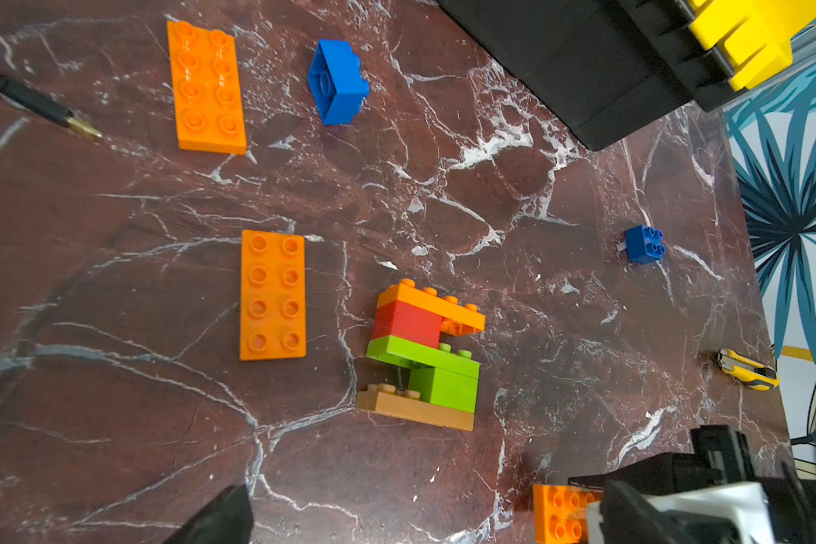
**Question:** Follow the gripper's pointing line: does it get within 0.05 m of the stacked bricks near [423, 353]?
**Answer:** yes

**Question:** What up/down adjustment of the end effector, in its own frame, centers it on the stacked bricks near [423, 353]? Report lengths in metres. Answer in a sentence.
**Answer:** The gripper should go 0.034 m down.

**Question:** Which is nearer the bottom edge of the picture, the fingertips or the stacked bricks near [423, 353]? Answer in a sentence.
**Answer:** The fingertips are closer to the bottom edge than the stacked bricks near [423, 353].

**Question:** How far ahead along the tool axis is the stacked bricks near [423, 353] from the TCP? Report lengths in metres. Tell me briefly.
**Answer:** Looks like 0.108 m.

